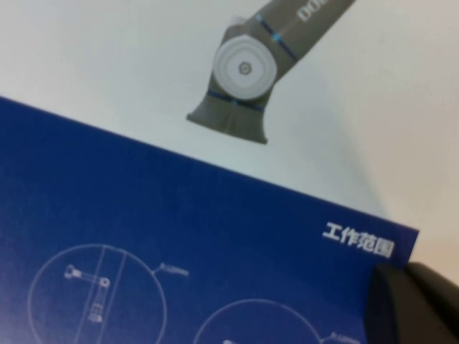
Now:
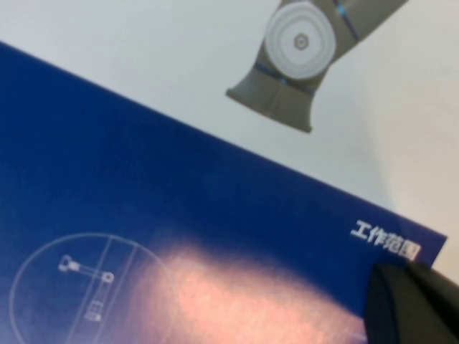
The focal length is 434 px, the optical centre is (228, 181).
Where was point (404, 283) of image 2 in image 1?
on the gripper
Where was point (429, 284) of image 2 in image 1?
on the gripper
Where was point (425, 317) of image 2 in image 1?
on the gripper
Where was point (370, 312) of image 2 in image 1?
on the gripper
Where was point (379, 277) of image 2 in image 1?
on the gripper
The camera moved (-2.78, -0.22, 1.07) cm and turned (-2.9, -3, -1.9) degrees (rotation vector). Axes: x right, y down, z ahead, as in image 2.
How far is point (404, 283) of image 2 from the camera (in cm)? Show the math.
In image 1: it moves with the camera, so can't triangulate
Estimated depth: about 10.2 cm
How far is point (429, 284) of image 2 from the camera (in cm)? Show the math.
In image 1: it moves with the camera, so can't triangulate
Estimated depth: about 10.2 cm
